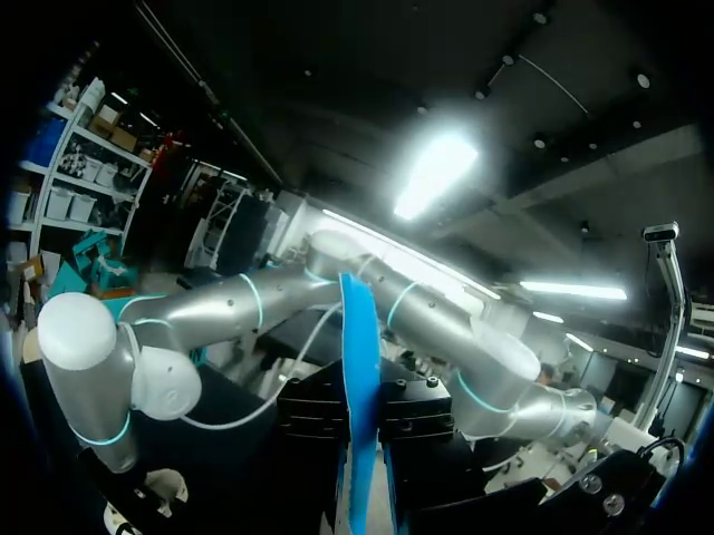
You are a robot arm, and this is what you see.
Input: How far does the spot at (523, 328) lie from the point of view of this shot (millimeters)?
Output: roughly 5324 mm
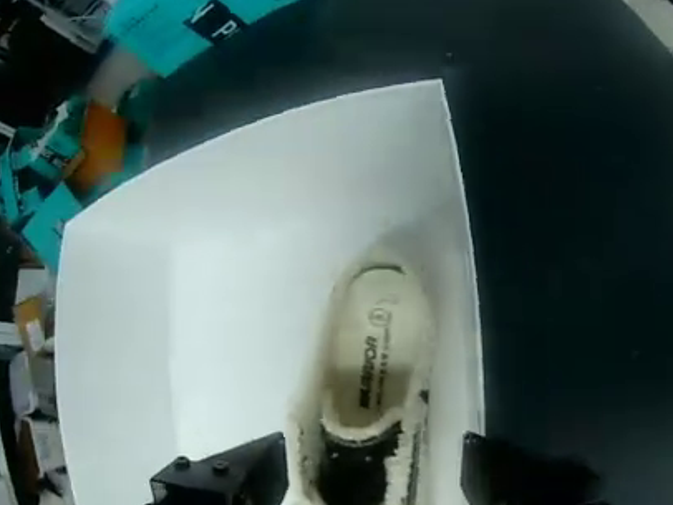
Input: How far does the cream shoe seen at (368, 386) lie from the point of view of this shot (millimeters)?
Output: roughly 229 mm
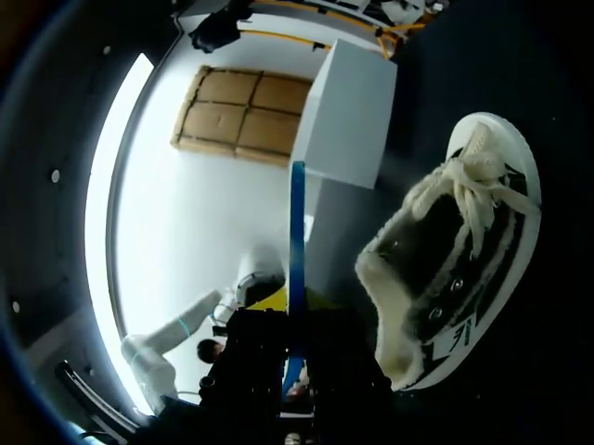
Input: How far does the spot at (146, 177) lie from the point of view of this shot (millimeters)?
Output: roughly 1384 mm
